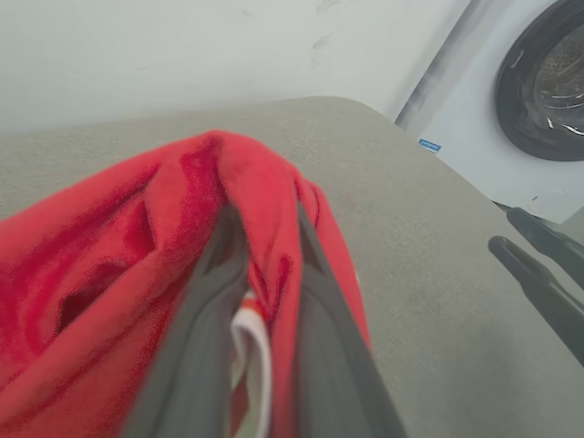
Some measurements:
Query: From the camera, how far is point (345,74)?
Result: Point (345,74) sits about 81.7 centimetres away.
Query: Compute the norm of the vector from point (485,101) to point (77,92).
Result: The distance is about 80.6 centimetres.
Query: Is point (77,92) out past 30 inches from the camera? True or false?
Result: false
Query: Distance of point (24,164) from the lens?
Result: Roughly 32.6 centimetres from the viewpoint.
